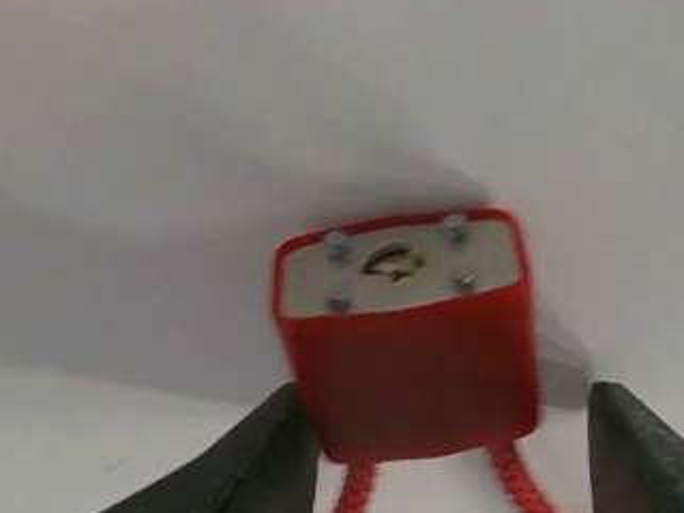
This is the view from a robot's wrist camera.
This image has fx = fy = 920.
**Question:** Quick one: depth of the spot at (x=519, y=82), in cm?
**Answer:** Around 11.4 cm.

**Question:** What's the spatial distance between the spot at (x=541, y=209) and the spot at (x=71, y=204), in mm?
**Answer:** Roughly 64 mm.

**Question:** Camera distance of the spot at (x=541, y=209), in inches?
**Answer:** Looks like 5.0 in.

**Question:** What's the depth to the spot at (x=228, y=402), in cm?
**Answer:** I'd say 15.5 cm.

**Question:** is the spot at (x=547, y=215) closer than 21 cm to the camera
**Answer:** yes

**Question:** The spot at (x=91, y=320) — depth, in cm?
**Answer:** About 14.6 cm.

